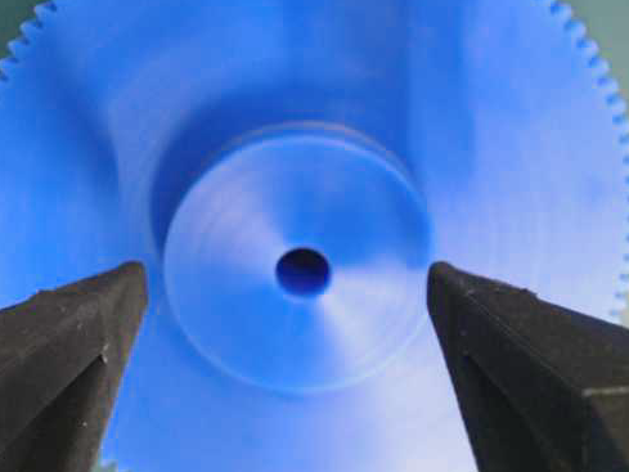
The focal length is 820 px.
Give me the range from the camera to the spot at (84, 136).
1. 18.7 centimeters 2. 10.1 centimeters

1

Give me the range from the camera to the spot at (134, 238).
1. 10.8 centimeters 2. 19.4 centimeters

2

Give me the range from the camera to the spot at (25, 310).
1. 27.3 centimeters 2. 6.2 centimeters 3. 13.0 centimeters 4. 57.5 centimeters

3

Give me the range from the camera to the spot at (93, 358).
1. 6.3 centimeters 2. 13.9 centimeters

2

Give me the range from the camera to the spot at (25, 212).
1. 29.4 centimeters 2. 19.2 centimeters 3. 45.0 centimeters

2

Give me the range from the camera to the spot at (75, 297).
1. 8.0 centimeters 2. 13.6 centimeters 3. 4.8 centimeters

2

